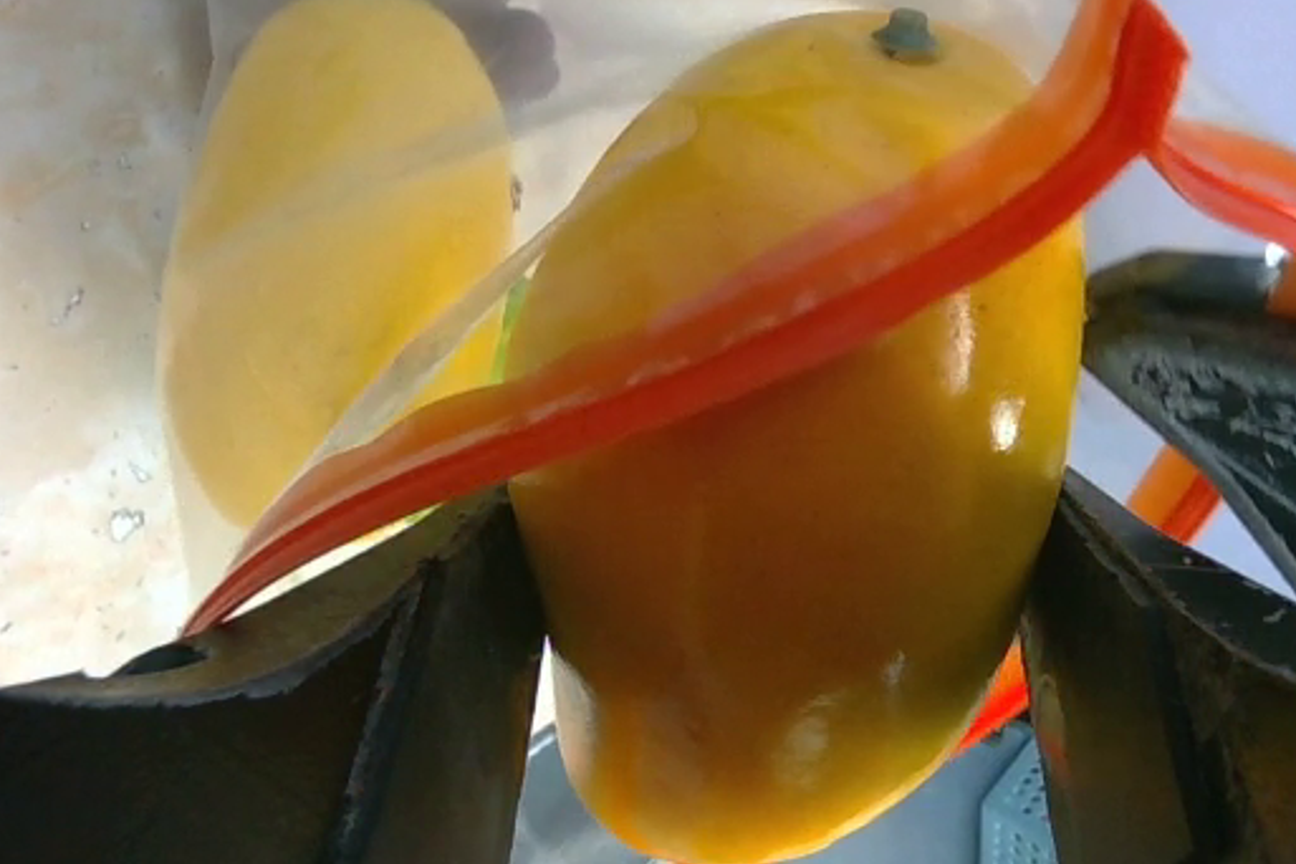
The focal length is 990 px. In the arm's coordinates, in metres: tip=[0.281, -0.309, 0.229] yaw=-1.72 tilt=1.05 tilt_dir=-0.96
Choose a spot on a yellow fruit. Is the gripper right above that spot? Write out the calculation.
Yellow fruit: at (781, 577)
Where the gripper would land: (212, 305)
Error right in the picture ≈ -0.036 m, after correcting for the viewing angle (in raw pixels, the point is right of the landing spot)
Error up in the picture ≈ 0.006 m, after correcting for the viewing angle (in raw pixels, the point is below the landing spot)
Picture right, in the arm's axes = (cos(yaw), sin(yaw)) = (cos(-1.72), sin(-1.72)) = (-0.149, -0.989)
Picture up, in the arm's axes = (-sin(yaw), cos(yaw)) = (0.989, -0.149)
Move = error right * picture right + error up * picture up = -0.036 * (-0.149, -0.989) + 0.006 * (0.989, -0.149) = (0.011, 0.035) m
Goal = tip + move = (0.281, -0.309) + (0.011, 0.035) = (0.292, -0.274) m
Length of the move = sqrt(0.011^2 + 0.035^2) = 0.037 m
Lined up (within 0.02 m)? 0.037 >= 0.02, so no
